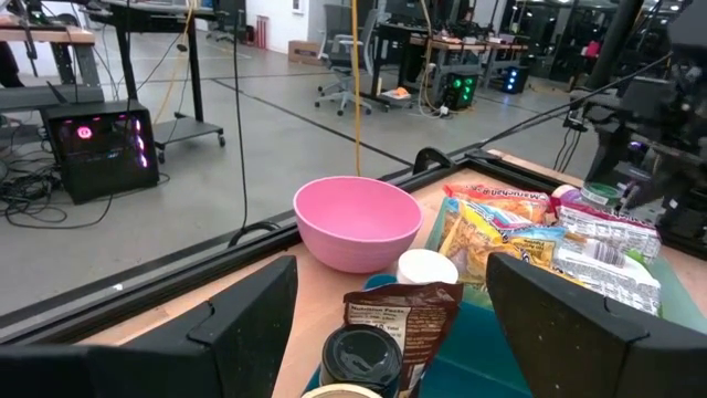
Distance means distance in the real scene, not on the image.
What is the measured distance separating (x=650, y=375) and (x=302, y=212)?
38.1cm

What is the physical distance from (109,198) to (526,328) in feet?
8.391

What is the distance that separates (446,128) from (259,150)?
90.40 inches

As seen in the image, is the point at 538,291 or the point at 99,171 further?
the point at 99,171

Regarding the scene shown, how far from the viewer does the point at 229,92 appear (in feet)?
14.770

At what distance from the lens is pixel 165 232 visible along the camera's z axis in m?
1.901

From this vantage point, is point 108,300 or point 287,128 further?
point 287,128

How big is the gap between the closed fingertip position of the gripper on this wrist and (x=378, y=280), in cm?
20.3

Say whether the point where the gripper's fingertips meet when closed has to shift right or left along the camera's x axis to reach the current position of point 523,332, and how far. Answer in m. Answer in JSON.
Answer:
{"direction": "right", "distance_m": 0.030}

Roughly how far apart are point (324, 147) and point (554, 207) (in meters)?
2.983

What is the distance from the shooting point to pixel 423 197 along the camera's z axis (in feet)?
2.019

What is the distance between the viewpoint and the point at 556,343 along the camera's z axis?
0.075 metres

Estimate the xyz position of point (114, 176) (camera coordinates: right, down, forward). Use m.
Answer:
(-1.474, -0.164, 2.160)

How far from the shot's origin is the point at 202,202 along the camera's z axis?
2.217 metres

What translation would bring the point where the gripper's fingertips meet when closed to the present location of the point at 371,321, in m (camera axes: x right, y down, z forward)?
(0.000, 0.059, 0.128)

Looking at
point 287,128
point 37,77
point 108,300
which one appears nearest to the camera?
point 108,300

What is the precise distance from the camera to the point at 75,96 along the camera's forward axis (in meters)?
2.048

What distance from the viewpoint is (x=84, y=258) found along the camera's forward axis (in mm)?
1659

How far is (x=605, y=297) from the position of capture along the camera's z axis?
0.073 m

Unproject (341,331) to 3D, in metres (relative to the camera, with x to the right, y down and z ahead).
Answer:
(-0.009, 0.075, 0.209)

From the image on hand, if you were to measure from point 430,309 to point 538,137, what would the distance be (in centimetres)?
440.1

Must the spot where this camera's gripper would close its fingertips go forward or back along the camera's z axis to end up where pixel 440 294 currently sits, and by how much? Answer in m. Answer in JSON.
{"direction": "forward", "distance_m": 0.127}

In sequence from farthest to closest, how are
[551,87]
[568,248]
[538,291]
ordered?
[551,87], [568,248], [538,291]

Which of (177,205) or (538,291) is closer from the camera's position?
(538,291)

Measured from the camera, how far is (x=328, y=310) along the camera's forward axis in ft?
1.188

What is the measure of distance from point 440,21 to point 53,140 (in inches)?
169.12

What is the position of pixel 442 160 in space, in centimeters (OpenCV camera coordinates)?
(17.1, -8.5, 71.5)
